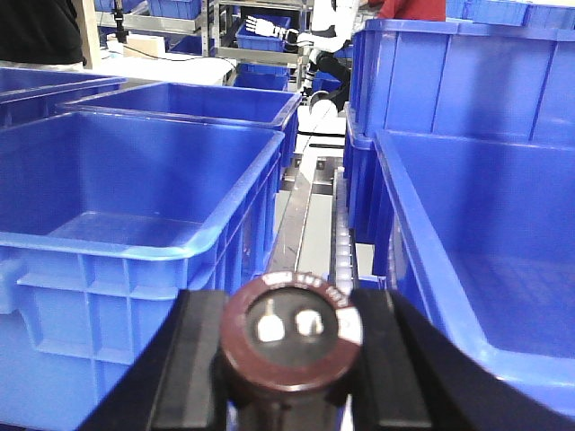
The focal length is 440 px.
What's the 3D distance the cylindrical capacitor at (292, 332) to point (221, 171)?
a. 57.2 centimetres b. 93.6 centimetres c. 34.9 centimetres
a
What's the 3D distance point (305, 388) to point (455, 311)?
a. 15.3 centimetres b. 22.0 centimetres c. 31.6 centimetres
a
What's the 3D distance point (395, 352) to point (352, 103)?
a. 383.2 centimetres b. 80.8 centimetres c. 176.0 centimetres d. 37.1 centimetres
b
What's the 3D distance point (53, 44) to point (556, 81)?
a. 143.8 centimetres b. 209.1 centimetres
a
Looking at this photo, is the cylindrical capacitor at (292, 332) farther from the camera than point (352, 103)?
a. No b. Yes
a
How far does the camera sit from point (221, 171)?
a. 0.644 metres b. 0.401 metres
a
